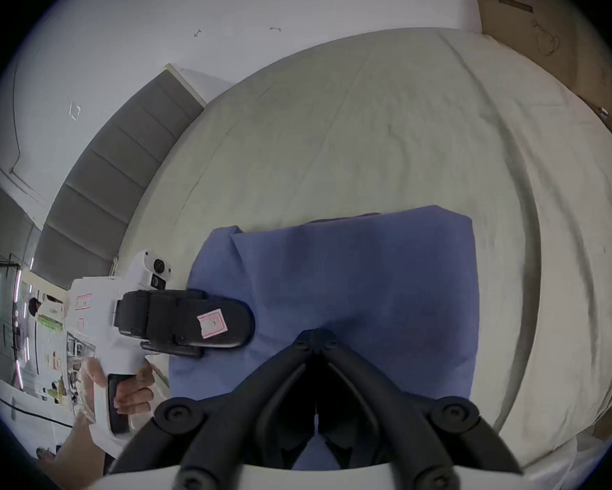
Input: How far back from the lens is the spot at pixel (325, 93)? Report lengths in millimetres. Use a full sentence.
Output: Looking through the camera, the spot at pixel (325, 93) is about 286 mm away.
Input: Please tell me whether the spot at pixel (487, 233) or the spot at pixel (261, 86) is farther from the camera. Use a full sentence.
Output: Of the spot at pixel (487, 233) and the spot at pixel (261, 86), the one sitting further away is the spot at pixel (261, 86).
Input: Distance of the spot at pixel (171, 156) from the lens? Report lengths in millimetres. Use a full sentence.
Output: Looking through the camera, the spot at pixel (171, 156) is about 614 mm away.
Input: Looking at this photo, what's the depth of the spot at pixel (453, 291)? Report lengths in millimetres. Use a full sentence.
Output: The depth of the spot at pixel (453, 291) is 100 mm.
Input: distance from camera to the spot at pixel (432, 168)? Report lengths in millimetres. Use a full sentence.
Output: Relative to the camera, the spot at pixel (432, 168) sits at a depth of 147 mm.
